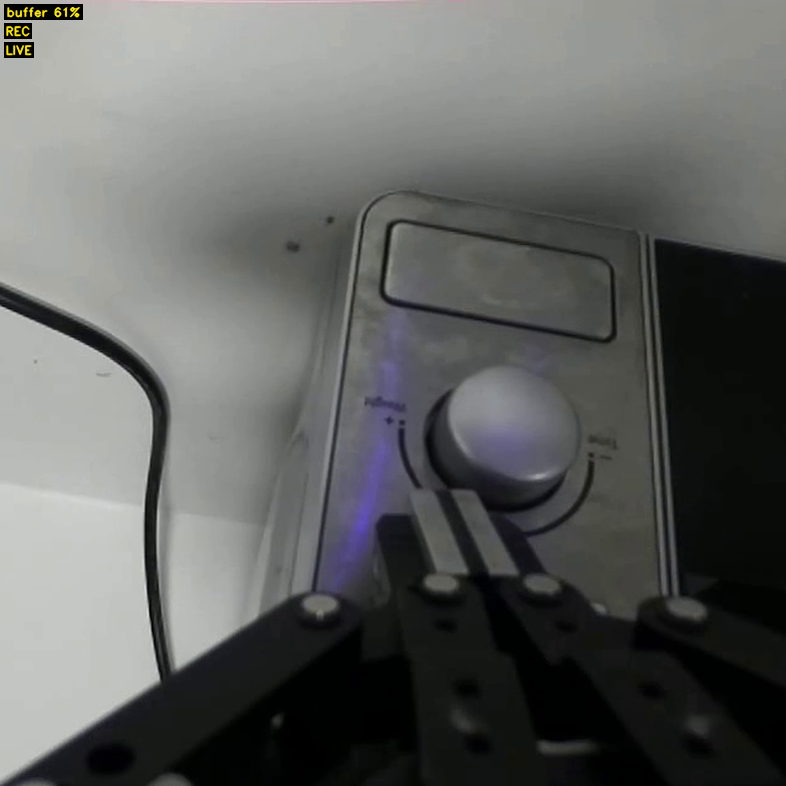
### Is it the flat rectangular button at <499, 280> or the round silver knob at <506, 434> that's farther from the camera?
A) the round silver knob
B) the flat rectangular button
B) the flat rectangular button

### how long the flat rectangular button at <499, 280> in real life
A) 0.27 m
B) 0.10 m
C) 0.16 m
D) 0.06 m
D) 0.06 m

